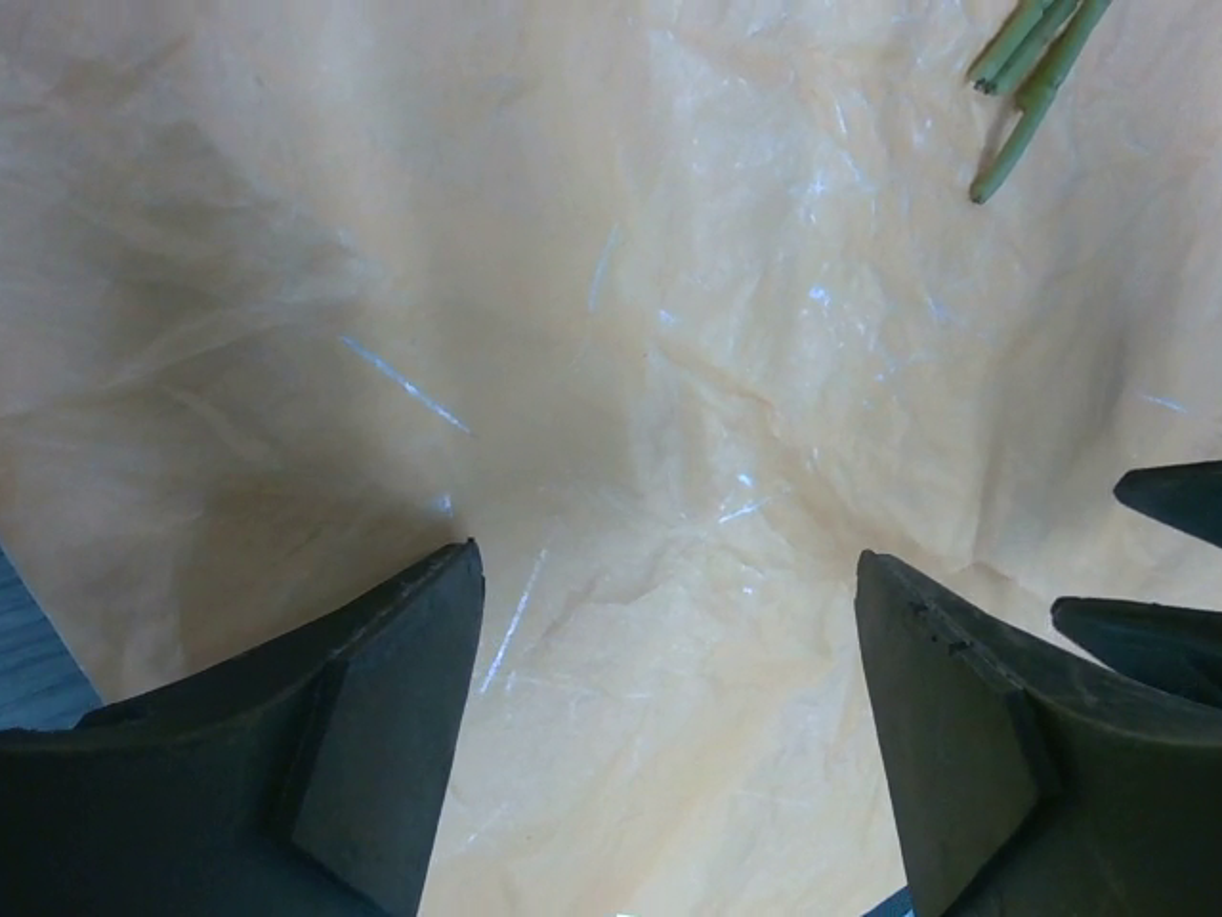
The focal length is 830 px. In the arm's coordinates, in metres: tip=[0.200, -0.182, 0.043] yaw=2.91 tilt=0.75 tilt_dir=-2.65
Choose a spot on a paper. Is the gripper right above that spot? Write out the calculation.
Paper: at (373, 277)
Where the gripper would land: (580, 501)
Error right in the picture ≈ -0.036 m
Error up in the picture ≈ 0.050 m
Picture right, in the arm's axes = (cos(yaw), sin(yaw)) = (cos(2.91), sin(2.91)) = (-0.973, 0.230)
Picture up, in the arm's axes = (-sin(yaw), cos(yaw)) = (-0.230, -0.973)
Move = error right · picture right + error up · picture up = -0.036 · (-0.973, 0.230) + 0.050 · (-0.230, -0.973) = (0.024, -0.057) m
Goal = tip + move = (0.200, -0.182) + (0.024, -0.057) = (0.224, -0.239) m
Length of the move = √(0.024² + (-0.057)²) = 0.062 m
Lined up (within 0.02 m)? 0.062 ≥ 0.02, so no
